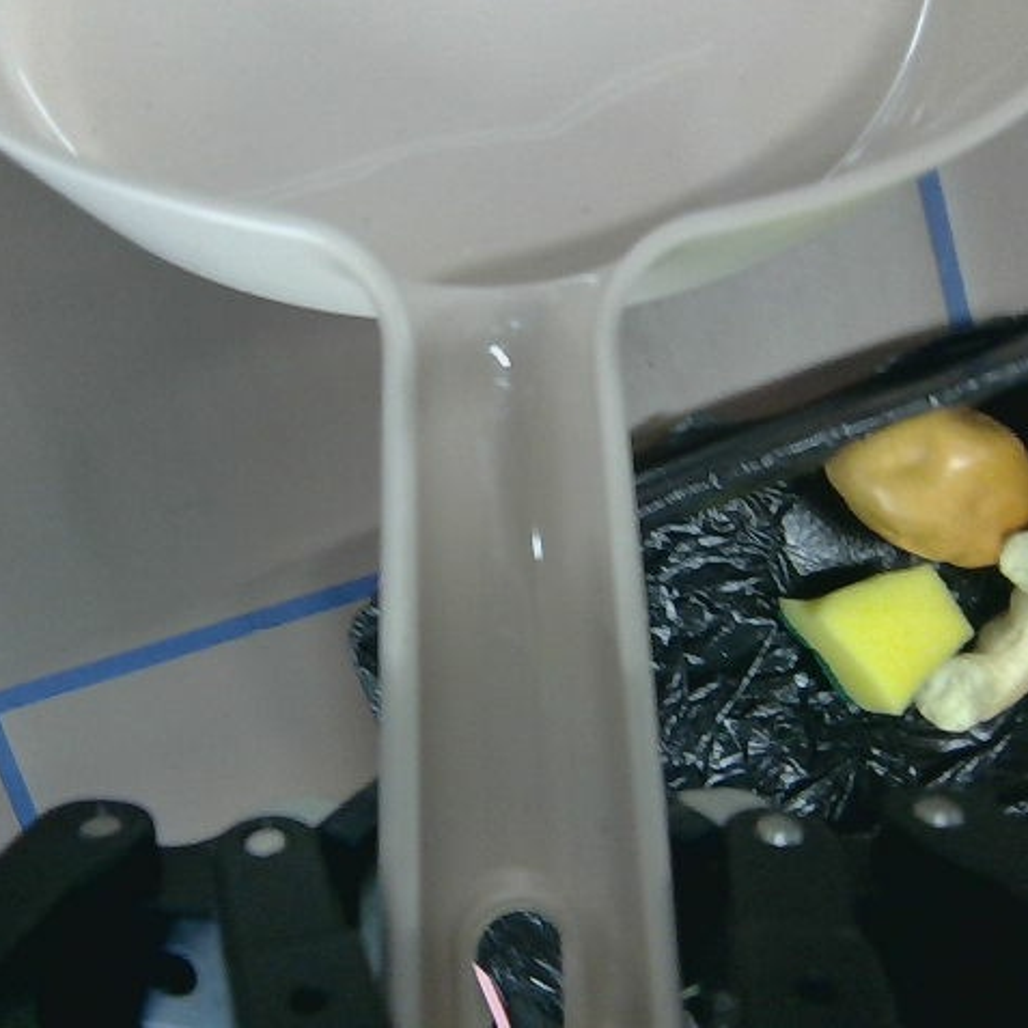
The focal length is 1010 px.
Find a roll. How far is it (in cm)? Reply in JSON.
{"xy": [947, 479], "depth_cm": 40.1}
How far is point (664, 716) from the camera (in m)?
0.434
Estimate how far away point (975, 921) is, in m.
0.097
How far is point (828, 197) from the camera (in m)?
0.134
